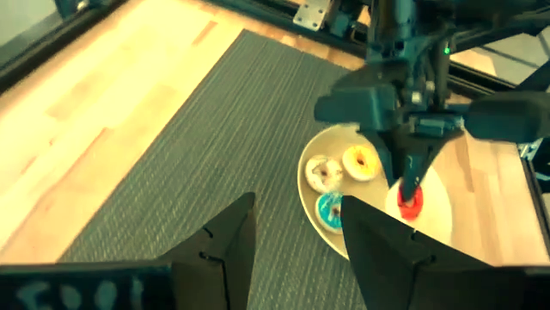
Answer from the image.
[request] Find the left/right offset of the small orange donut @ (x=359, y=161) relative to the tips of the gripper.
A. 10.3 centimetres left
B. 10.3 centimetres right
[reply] B
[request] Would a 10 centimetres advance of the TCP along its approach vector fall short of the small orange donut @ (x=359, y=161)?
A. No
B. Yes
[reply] B
